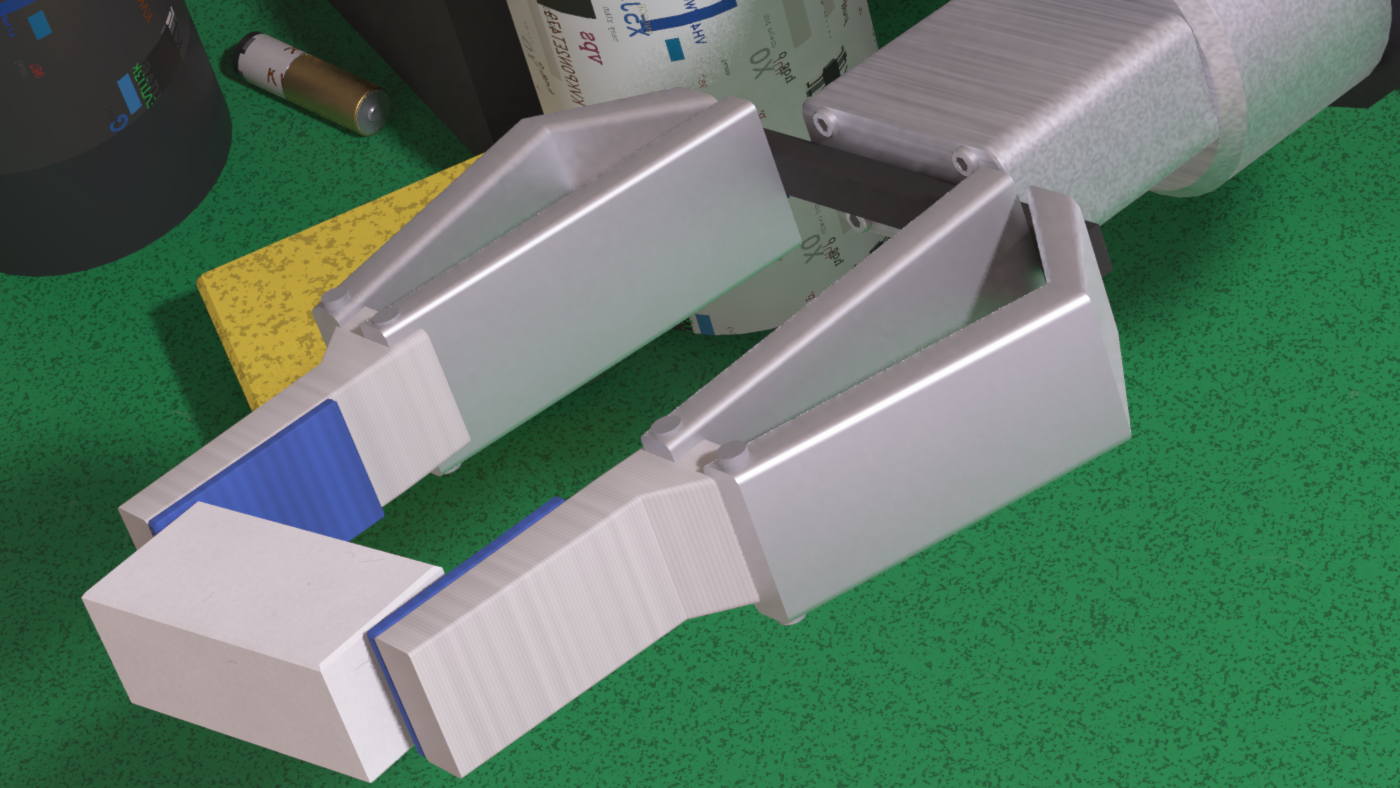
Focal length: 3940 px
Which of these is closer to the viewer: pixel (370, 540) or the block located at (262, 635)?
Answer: the block located at (262, 635)
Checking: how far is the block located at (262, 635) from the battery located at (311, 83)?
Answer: 22.0 inches
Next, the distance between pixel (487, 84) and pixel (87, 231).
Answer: 4.8 inches
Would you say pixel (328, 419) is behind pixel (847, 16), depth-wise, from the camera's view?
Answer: no
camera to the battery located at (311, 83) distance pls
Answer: 43.1 inches
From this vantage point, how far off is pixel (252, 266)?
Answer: 39.9 inches
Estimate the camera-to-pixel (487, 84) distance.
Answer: 40.9 inches
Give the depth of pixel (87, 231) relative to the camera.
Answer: 42.3 inches
